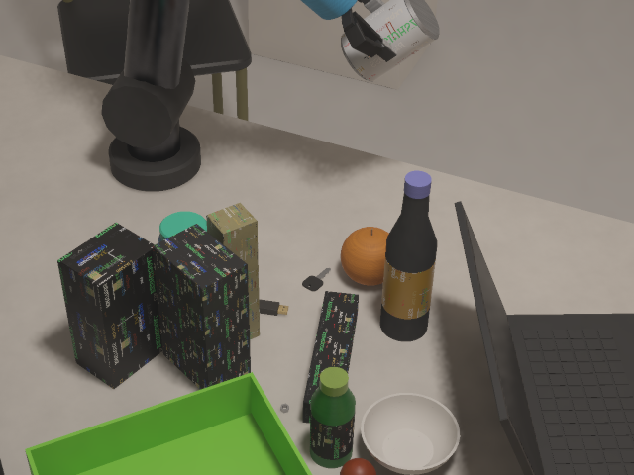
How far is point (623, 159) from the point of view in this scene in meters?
3.10

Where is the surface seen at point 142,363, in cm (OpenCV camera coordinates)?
(-20.9, 15.1, 129.5)

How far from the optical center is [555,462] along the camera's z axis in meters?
1.19

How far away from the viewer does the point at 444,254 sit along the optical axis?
1467mm

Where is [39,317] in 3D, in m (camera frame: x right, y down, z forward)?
(-0.350, 0.100, 1.361)

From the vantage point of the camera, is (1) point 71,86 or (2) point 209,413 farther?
(1) point 71,86

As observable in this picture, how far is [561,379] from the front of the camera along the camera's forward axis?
4.197 ft

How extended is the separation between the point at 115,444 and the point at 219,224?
267 mm

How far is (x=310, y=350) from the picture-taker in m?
1.32

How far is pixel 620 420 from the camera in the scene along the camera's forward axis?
4.046 feet

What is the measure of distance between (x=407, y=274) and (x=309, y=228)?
0.27 meters

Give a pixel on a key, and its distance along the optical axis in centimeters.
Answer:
(315,281), 141.7 centimeters

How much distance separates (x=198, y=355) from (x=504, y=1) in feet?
9.43

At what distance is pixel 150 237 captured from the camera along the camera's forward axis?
1483 millimetres

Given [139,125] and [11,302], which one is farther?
[139,125]

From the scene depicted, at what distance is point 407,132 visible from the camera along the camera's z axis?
10.463 ft

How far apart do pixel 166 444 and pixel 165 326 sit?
0.468ft

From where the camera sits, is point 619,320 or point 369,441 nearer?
point 369,441
